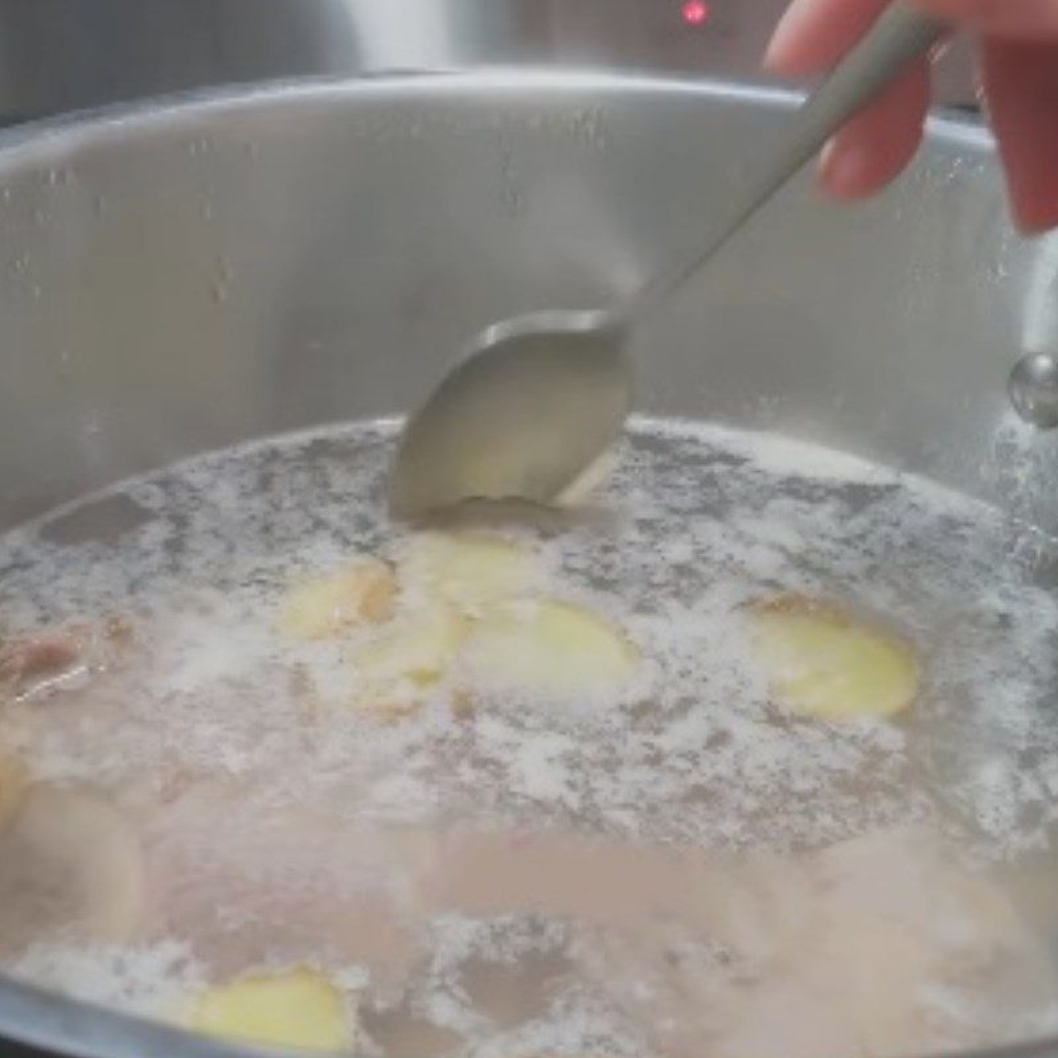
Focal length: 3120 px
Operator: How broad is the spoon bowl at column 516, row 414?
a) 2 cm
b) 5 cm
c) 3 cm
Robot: c) 3 cm
